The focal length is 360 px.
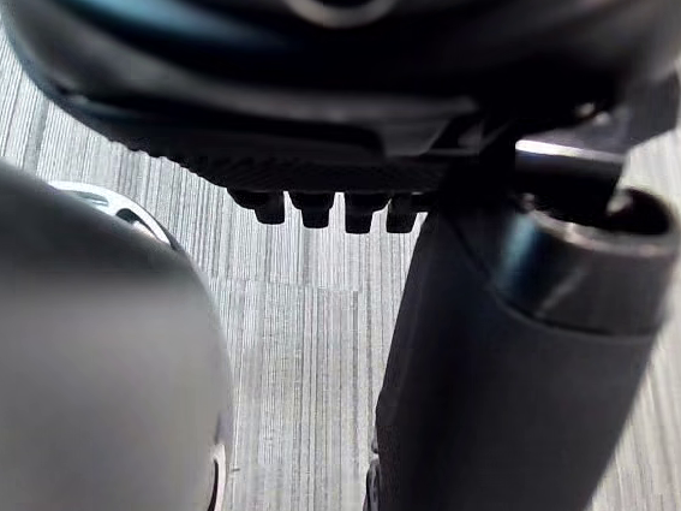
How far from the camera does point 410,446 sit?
0.065m

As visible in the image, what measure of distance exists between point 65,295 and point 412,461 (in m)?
0.110

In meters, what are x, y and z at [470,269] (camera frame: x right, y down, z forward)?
(0.019, 0.002, 0.053)

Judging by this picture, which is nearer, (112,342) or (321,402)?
(112,342)

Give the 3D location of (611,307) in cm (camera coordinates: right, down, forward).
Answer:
(5.1, 1.0, 6.7)

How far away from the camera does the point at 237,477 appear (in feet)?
1.590

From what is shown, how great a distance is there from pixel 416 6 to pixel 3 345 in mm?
151

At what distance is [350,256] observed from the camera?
64.7 centimetres

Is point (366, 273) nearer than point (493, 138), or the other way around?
point (493, 138)

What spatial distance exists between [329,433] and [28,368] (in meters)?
0.505

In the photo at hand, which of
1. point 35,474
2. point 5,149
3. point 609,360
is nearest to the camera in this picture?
point 609,360

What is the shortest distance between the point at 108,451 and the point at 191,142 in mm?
120

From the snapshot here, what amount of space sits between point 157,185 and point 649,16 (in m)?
0.573

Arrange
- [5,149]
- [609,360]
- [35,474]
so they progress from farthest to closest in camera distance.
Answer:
[5,149]
[35,474]
[609,360]

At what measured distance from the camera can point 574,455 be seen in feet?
0.276

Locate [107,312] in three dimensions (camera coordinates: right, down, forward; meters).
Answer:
(-0.089, 0.022, 0.135)

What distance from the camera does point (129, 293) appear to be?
156 millimetres

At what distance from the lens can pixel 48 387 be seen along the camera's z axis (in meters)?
0.095

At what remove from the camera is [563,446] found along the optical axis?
0.075 meters

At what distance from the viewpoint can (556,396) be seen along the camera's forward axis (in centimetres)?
6.5

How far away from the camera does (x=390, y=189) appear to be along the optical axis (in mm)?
59

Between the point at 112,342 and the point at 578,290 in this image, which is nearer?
the point at 578,290

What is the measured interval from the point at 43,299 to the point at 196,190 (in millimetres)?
493
